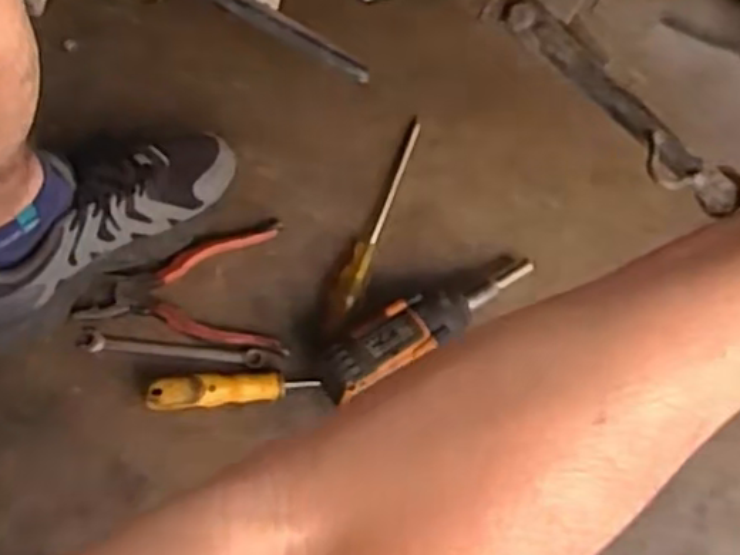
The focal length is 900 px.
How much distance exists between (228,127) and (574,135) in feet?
1.087

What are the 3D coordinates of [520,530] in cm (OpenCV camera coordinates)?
(4.4, 7.3, 26.5)

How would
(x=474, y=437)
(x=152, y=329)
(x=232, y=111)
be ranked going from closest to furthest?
(x=474, y=437)
(x=152, y=329)
(x=232, y=111)

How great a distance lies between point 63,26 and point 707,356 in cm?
79.5

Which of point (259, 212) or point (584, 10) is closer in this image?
point (584, 10)

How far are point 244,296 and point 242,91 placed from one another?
21.6 cm

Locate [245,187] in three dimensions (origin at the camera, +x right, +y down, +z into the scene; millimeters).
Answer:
(-118, -85, 846)

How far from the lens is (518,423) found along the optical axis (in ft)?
0.908

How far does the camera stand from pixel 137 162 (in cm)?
76.5

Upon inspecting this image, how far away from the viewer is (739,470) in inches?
30.22

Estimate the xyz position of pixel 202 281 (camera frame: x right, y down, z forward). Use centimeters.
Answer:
(-15.0, 0.3, 80.1)

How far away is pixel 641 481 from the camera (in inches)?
11.16

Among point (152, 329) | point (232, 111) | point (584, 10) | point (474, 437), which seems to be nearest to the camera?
point (474, 437)

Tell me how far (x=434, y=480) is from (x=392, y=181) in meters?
0.602

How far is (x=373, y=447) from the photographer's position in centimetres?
28.3

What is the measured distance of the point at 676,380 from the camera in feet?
0.939

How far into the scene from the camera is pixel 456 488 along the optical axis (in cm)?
27.0

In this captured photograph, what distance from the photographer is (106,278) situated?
794 mm

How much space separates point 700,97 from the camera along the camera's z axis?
0.897m

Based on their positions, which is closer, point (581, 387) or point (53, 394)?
point (581, 387)

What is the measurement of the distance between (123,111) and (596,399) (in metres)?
0.702

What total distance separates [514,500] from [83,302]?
60.0 centimetres
